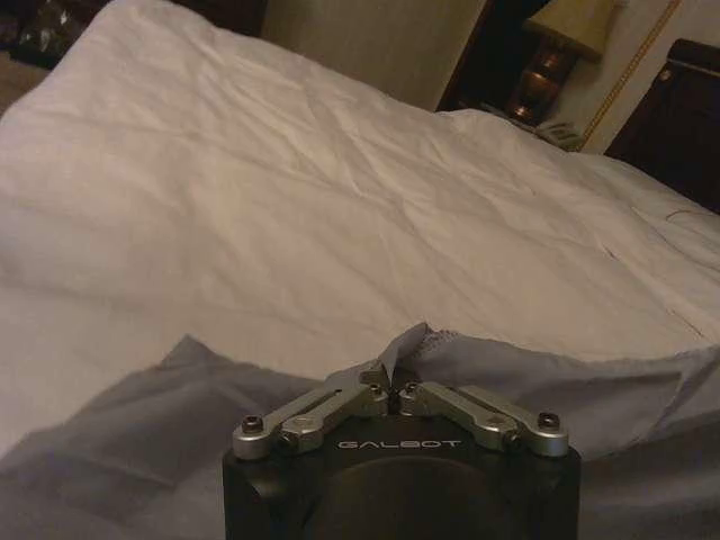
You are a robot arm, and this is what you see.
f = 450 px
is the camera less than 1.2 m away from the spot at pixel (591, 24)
no
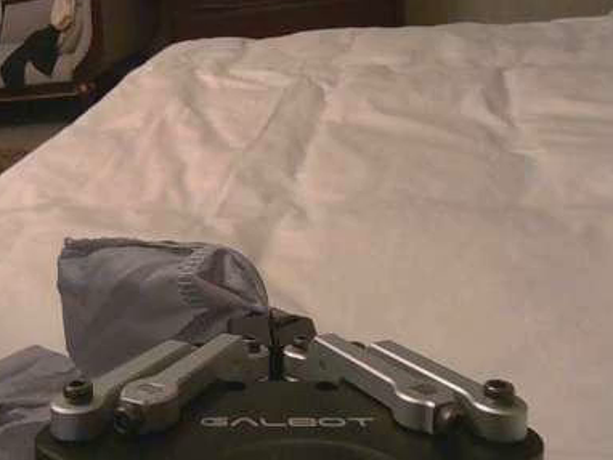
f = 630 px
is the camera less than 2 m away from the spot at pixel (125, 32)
no
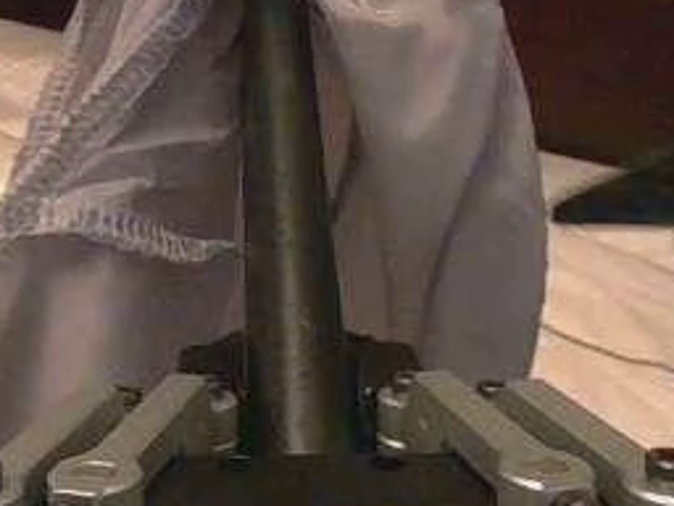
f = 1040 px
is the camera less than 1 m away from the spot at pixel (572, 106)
no
